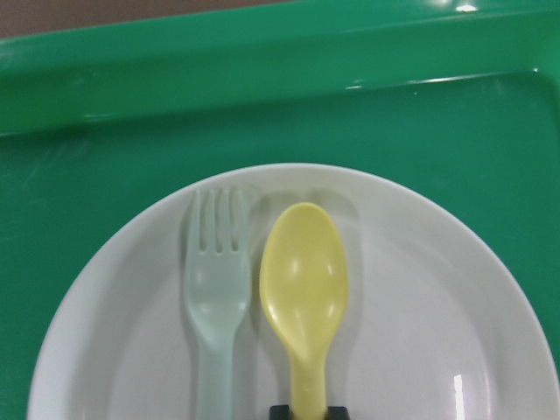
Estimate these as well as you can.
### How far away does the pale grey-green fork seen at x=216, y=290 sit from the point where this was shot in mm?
about 152 mm

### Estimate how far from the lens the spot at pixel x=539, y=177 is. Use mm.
about 167 mm

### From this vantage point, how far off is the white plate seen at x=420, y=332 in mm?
about 155 mm

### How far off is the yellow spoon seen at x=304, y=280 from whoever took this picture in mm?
about 150 mm

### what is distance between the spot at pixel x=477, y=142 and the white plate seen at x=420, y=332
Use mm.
about 81 mm

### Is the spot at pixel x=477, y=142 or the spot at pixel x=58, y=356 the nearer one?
the spot at pixel x=58, y=356

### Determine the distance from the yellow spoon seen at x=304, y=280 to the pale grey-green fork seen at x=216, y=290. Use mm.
about 33 mm

